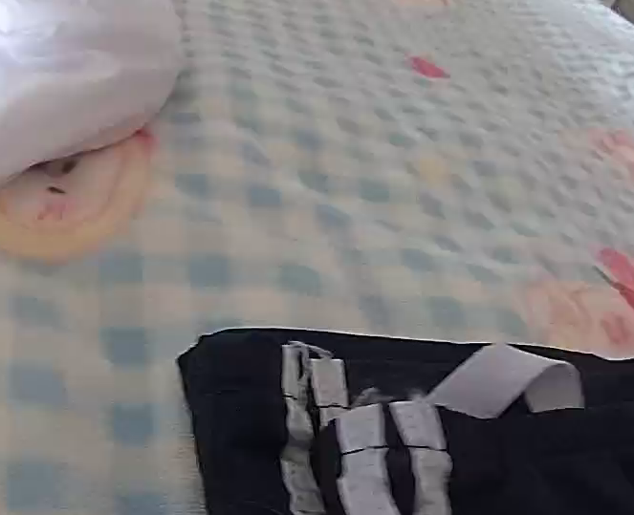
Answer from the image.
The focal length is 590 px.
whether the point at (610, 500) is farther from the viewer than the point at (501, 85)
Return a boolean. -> False
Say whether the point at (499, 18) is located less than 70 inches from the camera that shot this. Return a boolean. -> True
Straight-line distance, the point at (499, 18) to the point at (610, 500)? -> ~29.9 inches
